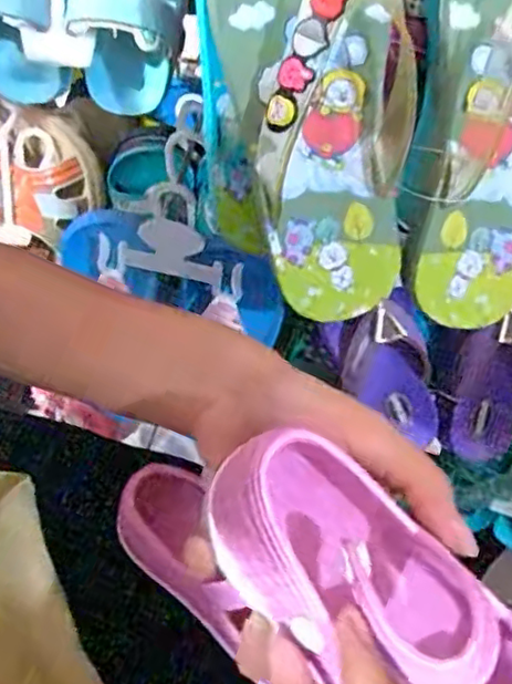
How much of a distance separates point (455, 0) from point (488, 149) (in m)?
0.070

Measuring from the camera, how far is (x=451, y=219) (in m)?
0.322

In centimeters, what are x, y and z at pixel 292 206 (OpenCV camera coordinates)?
(1.7, -6.5, 31.4)

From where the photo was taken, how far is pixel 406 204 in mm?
320

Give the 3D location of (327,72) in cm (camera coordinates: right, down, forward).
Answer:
(3.3, -12.2, 29.3)

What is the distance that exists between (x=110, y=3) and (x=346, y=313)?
0.198 meters

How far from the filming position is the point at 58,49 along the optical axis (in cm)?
34.6

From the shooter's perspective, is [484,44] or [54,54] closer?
[484,44]

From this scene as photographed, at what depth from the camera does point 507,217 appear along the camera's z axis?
32.9 cm

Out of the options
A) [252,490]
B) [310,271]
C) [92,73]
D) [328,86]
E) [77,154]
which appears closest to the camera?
[252,490]

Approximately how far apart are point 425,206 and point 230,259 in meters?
0.194

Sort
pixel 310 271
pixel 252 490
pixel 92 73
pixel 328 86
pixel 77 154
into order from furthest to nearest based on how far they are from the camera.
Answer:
pixel 77 154, pixel 92 73, pixel 310 271, pixel 328 86, pixel 252 490

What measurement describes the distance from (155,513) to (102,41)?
0.847 ft

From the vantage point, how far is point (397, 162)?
1.026ft

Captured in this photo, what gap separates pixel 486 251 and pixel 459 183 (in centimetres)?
3.8

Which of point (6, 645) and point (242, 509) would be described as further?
point (6, 645)

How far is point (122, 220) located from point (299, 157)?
22.8cm

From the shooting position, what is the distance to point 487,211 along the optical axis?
32.6 cm

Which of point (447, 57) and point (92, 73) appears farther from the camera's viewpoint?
point (92, 73)

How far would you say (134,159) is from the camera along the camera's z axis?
531 mm

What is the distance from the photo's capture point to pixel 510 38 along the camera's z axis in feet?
0.979

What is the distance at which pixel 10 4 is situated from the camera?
325mm

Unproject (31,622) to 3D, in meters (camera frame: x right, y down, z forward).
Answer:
(-0.113, 0.139, 0.348)
